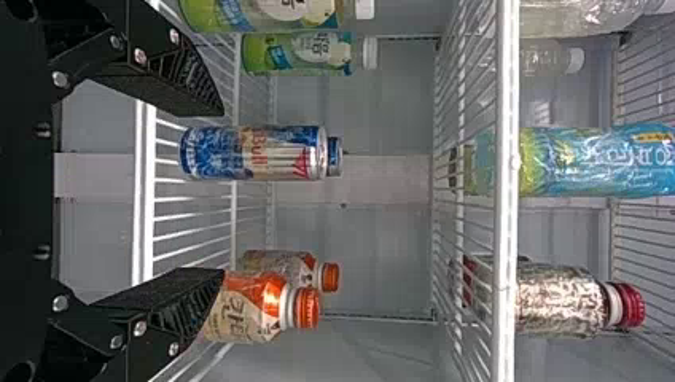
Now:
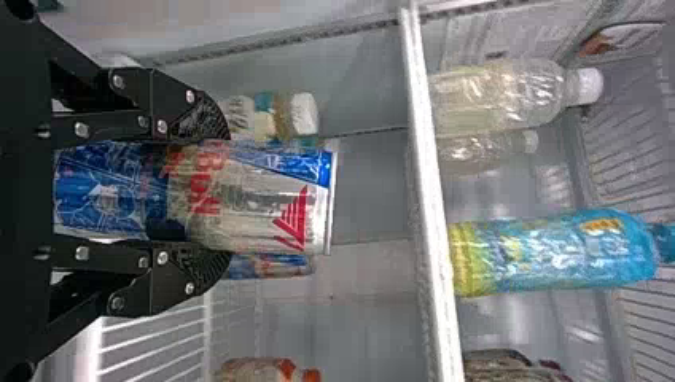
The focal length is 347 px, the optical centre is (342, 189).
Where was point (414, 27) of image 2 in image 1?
out of view
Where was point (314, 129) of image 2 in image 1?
[371, 15]
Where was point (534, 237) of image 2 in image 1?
[587, 144]
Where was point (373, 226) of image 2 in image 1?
[392, 139]
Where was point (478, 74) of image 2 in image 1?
out of view
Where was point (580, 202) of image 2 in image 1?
hidden
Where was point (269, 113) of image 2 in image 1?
out of view
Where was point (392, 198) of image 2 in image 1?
[414, 112]
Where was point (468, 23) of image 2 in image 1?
out of view
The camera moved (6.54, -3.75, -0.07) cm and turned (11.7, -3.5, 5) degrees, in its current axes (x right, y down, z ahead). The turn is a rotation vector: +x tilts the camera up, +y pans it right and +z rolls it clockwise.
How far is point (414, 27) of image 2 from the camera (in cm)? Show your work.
Match in image 1: out of view, so can't triangulate
Depth by eye ≈ 28.6 cm
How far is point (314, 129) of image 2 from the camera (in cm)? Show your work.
Match in image 1: (371, 15)
Lens distortion: small
Without the rotation = (371, 15) rotated by (-11.7, 3.5, -5) degrees = (378, 93)
Disparity in x = 378 − 314 = 64 px
Pixels from centre = 378 − 342 = 36 px
Depth = (focal length × move right − pixels from centre × move ahead) ÷ disparity = (347 × 6.54 − 36 × (-0.07)) ÷ 64 = (2269.38 − (-2.52)) ÷ 64 = 2271.9 ÷ 64 = 35.5 cm
